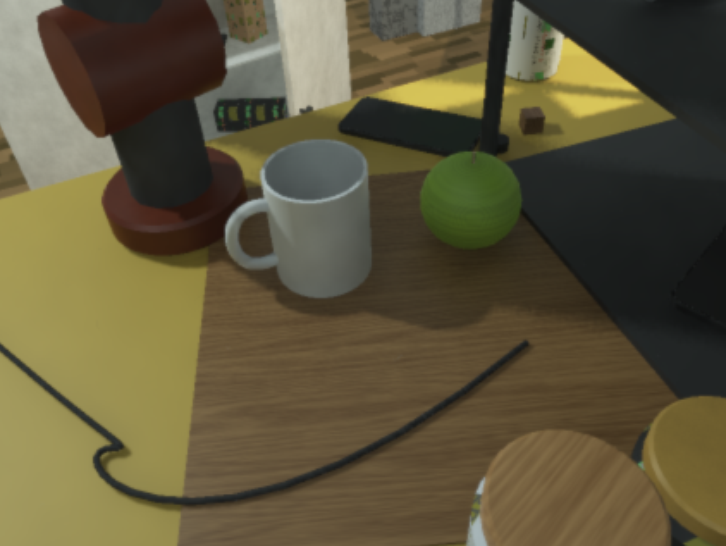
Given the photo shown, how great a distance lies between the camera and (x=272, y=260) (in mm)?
531

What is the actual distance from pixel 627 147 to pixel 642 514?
477 mm

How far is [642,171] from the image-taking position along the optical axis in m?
0.624

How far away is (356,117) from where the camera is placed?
714 millimetres

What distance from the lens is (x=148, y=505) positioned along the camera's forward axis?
1.375ft

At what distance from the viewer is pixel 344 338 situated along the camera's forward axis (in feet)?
1.658

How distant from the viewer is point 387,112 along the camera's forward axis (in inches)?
28.27

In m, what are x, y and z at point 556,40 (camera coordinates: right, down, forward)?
(0.212, -0.255, 0.733)

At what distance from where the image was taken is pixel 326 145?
0.524 metres

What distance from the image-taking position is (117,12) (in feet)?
1.486

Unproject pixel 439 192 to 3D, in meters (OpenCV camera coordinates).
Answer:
(0.060, -0.064, 0.527)

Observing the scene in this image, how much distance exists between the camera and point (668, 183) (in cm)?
61.0

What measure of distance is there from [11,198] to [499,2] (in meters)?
0.497

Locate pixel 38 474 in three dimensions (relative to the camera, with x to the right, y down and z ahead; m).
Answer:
(-0.214, 0.132, 0.436)
